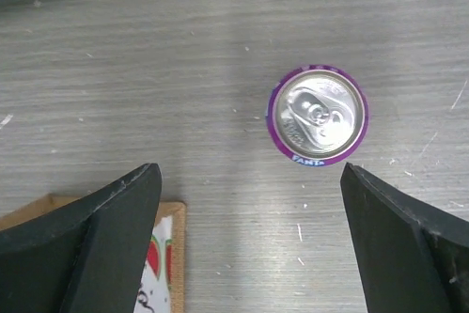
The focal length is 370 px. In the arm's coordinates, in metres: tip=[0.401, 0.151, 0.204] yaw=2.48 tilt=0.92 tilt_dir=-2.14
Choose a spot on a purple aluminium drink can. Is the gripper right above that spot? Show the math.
Purple aluminium drink can: pixel (318, 112)
Where the gripper would land: (278, 157)
Offset right in the picture ≈ 0.031 m
Offset up in the picture ≈ 0.030 m
Picture right, in the arm's axes = (cos(yaw), sin(yaw)) = (cos(2.48), sin(2.48)) = (-0.789, 0.614)
Picture up, in the arm's axes = (-sin(yaw), cos(yaw)) = (-0.614, -0.789)
Move = offset right * picture right + offset up * picture up = 0.031 * (-0.789, 0.614) + 0.030 * (-0.614, -0.789) = (-0.043, -0.005) m
Goal = tip + move = (0.401, 0.151) + (-0.043, -0.005) = (0.358, 0.146) m
Distance to move = sqrt((-0.043)^2 + (-0.005)^2) = 0.043 m
Lined up (within 0.02 m)? 0.043 >= 0.02, so no
